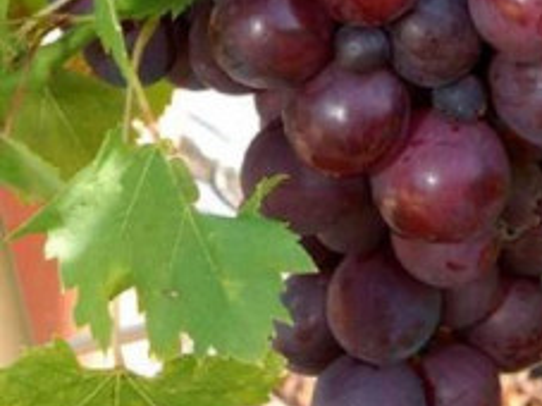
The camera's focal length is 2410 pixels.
**Question:** Do you know how wide the grape leaf seen at (x=165, y=254) is? Use centimeters.
**Answer:** 4.7

**Question:** What's the distance from my viewpoint to the single grape seen at (x=442, y=180)? Use centimeters.
**Answer:** 47.9

**Question:** Tell me the distance between the camera and the grape leaf seen at (x=165, y=254). Use centimeters.
**Answer:** 46.1

**Question:** What does the single grape seen at (x=442, y=180) measure across? Use centimeters.
**Answer:** 2.6

